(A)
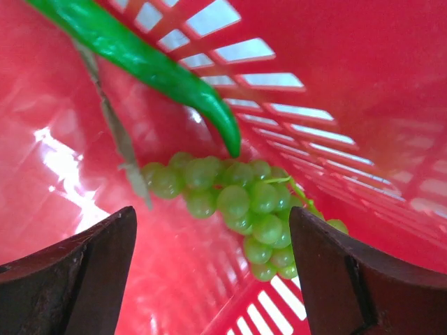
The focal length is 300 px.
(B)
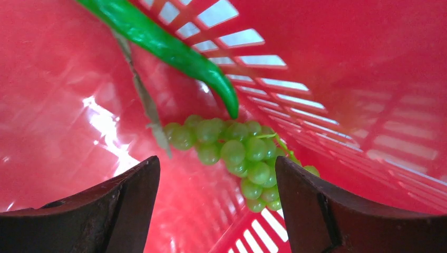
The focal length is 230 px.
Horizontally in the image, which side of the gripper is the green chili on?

Left.

